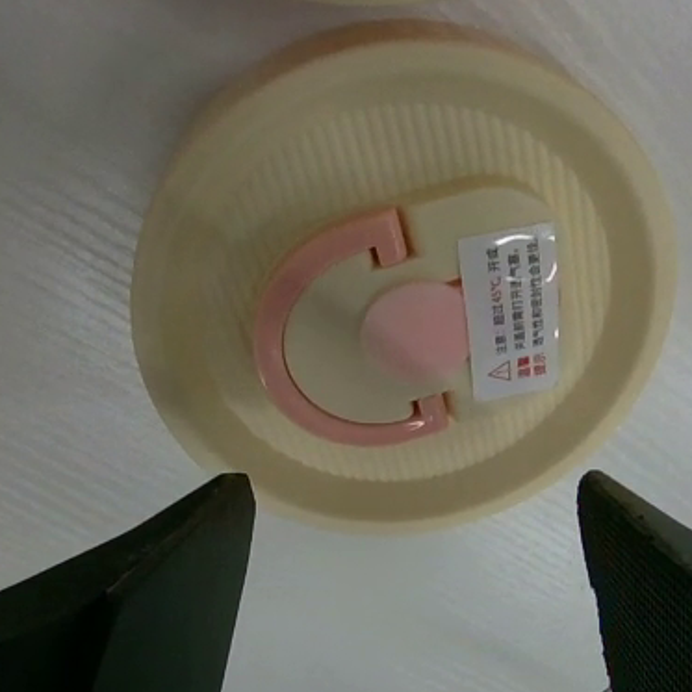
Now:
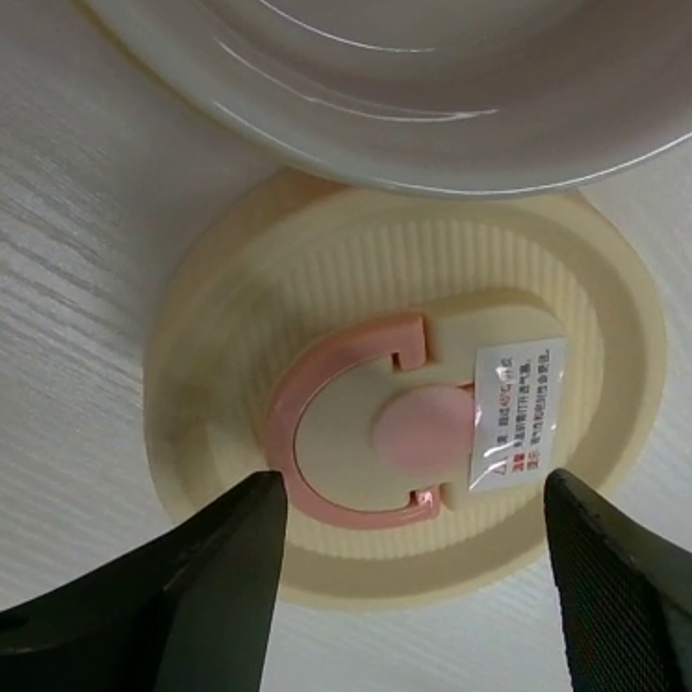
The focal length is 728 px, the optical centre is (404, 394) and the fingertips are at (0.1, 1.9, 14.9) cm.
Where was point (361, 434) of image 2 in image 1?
[349, 336]
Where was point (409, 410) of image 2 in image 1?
[396, 310]
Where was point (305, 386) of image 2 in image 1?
[285, 291]
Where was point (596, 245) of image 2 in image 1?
[585, 124]
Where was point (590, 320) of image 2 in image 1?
[587, 209]
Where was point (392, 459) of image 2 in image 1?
[386, 364]
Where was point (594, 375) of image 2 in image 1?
[599, 274]
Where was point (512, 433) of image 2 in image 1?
[511, 333]
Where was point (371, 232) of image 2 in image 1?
[335, 122]
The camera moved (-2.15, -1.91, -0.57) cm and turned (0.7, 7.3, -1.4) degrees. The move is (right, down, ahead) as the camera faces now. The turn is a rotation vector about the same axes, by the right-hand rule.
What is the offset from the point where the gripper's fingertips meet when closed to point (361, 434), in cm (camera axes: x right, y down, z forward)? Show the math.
In image 1: (349, 336)
Lens distortion: small
Without the rotation = (349, 336) rotated by (-0.7, -7.3, 1.4) degrees = (256, 342)
Parallax in x = 256 - 361 = -105 px
Pixels from centre = 256 - 404 = -148 px
Depth = (focal length × move right - pixels from centre × move ahead) / parallax = (728 × (-2.15) - (-148) × (-0.57)) / (-105) = (-1565.2 - 84.36) / (-105) = -1649.56 / (-105) = 15.7 cm
Right of the camera = (x - centre x) × depth / focal length = (361 - 404) × 15.7 / 728 = -0.9 cm
Down from the camera = (y - centre y) × depth / focal length = (434 - 394) × 15.7 / 728 = 0.9 cm
From the fingertips = (right, down, depth) - fingertips = (-0.9, 0.9, 15.7) - (0.1, 1.9, 14.9) = (-1.0, -1.0, 0.8) cm
Between the fingers? maybe
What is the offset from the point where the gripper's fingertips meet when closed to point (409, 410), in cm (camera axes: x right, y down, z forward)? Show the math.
In image 1: (396, 310)
Lens distortion: small
Without the rotation = (396, 310) rotated by (-0.7, -7.3, 1.4) degrees = (305, 317)
Parallax in x = 305 - 409 = -104 px
Pixels from centre = 305 - 404 = -99 px
Depth = (focal length × move right - pixels from centre × move ahead) / parallax = (728 × (-2.15) - (-99) × (-0.57)) / (-104) = (-1565.2 - 56.43) / (-104) = -1621.63 / (-104) = 15.6 cm
Right of the camera = (x - centre x) × depth / focal length = (409 - 404) × 15.6 / 728 = 0.1 cm
Down from the camera = (y - centre y) × depth / focal length = (410 - 394) × 15.6 / 728 = 0.3 cm
From the fingertips = (right, down, depth) - fingertips = (0.1, 0.3, 15.6) - (0.1, 1.9, 14.9) = (0.0, -1.6, 0.7) cm
Between the fingers? no
